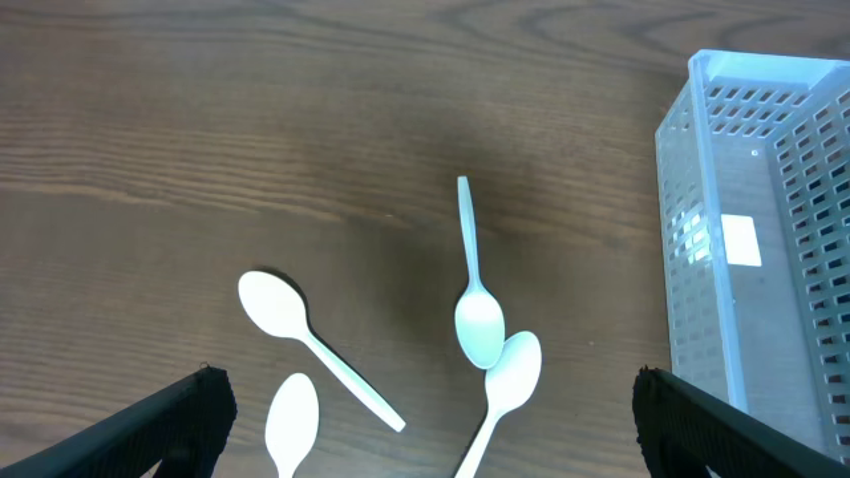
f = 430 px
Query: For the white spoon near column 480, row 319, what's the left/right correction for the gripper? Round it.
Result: 0.04 metres right
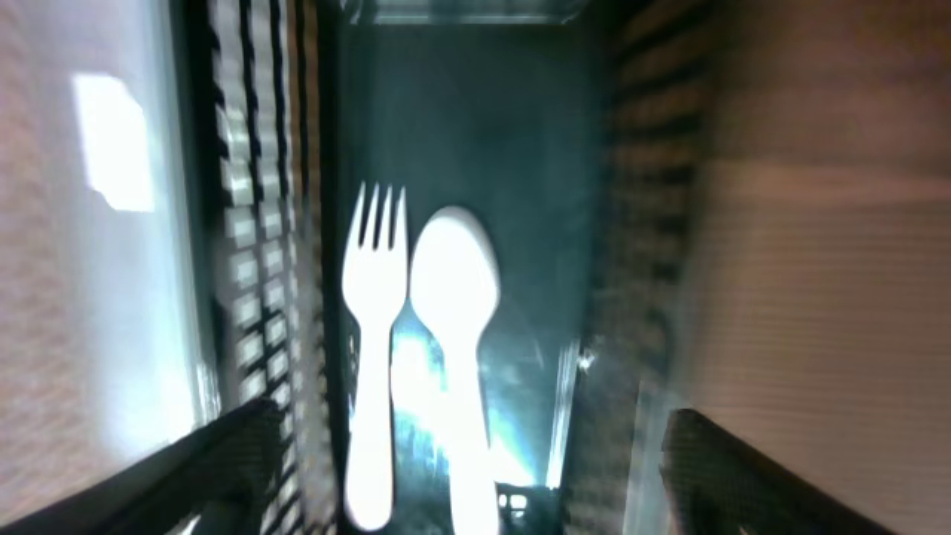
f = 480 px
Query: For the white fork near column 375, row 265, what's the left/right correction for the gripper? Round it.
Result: 0.04 metres left
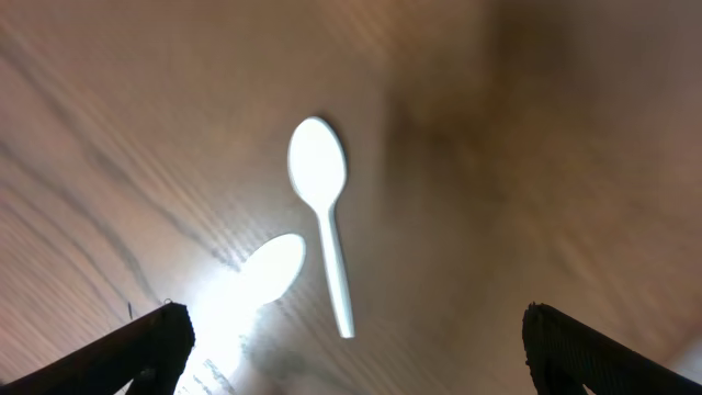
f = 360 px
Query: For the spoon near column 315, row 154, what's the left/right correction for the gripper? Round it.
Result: 0.03 metres left
